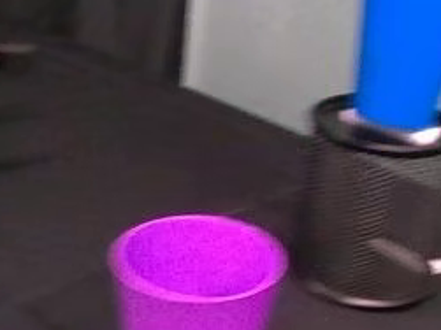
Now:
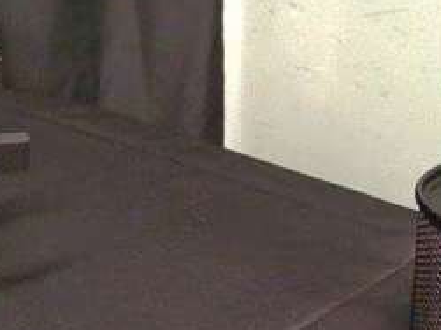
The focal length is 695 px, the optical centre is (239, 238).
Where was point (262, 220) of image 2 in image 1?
[208, 142]
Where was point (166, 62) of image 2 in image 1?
[136, 6]
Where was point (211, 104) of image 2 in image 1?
[174, 49]
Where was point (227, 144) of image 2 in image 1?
[186, 82]
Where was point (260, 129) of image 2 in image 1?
[217, 72]
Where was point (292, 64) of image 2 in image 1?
[250, 20]
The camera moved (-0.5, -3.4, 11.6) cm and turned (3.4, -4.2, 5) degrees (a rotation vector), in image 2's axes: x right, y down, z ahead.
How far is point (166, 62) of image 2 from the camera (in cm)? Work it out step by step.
In image 1: (136, 6)
Lens distortion: small
Without the rotation = (136, 6) rotated by (-3.4, 4.2, -5) degrees = (171, 60)
Shift in x = 171 - 166 = 5 px, too small to triangulate
Depth by eye: about 92.4 cm
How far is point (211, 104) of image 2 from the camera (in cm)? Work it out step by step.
In image 1: (174, 49)
Lens distortion: small
Without the rotation = (174, 49) rotated by (-3.4, 4.2, -5) degrees = (212, 97)
Shift in y = 97 - 104 = -7 px, too small to triangulate
Depth by eye: about 95.7 cm
